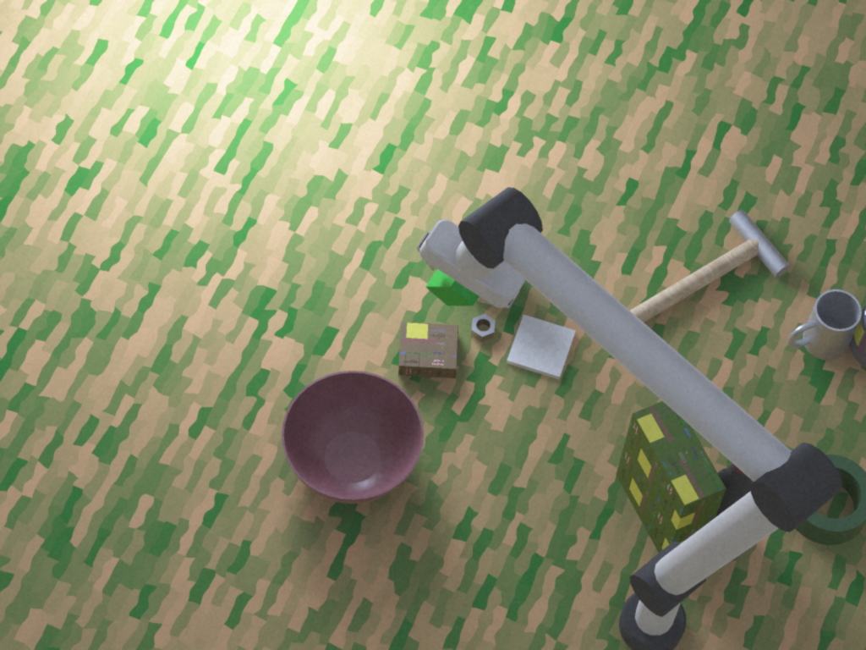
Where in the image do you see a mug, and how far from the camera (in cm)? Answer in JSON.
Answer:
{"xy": [829, 325], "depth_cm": 317.3}

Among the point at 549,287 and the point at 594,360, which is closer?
the point at 549,287

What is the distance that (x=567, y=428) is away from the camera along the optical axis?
3.086m

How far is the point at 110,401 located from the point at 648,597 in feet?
2.648

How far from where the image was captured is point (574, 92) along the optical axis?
10.983 ft

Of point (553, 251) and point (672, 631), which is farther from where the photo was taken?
point (672, 631)

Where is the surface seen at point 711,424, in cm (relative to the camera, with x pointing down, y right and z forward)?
(10.6, 29.7, 237.1)

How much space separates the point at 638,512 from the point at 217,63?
94.2cm

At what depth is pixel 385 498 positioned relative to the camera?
3.026 metres

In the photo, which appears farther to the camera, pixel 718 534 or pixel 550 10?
pixel 550 10

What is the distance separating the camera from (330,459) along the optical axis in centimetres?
304.6

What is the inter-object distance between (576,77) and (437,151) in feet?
0.821

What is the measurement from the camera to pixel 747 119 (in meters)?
3.337

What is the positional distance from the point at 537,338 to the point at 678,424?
1.088 feet

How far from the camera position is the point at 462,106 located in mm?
3329

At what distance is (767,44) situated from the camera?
11.163 ft

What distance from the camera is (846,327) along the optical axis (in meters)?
3.160

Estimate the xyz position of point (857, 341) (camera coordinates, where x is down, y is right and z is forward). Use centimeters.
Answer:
(2.3, 59.5, 311.6)
